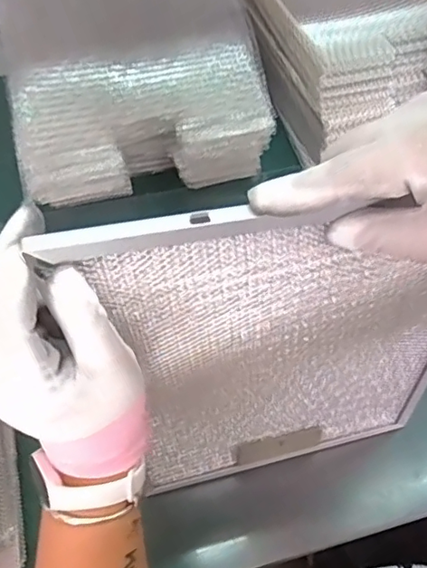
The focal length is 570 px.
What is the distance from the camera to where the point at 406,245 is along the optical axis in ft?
0.937

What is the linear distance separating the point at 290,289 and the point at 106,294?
11.1 cm

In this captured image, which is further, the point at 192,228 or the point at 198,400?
the point at 198,400

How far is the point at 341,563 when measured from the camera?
973 mm

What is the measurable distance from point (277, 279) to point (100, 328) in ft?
0.352

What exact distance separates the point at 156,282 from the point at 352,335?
0.537ft

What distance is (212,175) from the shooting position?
0.753m

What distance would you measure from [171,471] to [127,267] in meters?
0.292

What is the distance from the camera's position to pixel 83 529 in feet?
1.097

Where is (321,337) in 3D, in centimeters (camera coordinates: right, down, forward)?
(7.8, 3.9, 40.1)

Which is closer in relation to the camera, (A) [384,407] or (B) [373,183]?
(B) [373,183]

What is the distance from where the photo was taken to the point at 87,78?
2.303 feet

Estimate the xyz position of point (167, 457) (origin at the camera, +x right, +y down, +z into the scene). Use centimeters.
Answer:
(-4.2, 15.8, 50.3)

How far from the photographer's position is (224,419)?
1.563 feet

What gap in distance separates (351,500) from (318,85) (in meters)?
0.492

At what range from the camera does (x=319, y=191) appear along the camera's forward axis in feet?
0.899

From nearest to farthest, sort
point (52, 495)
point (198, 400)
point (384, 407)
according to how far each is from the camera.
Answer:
1. point (52, 495)
2. point (198, 400)
3. point (384, 407)

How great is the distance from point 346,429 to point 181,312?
294 mm

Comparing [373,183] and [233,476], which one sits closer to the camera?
[373,183]

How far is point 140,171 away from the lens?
31.31 inches

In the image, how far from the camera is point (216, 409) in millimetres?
454

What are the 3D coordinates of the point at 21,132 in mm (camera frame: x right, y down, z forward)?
(-209, -162, 672)

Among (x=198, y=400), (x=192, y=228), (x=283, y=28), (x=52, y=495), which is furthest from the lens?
(x=283, y=28)
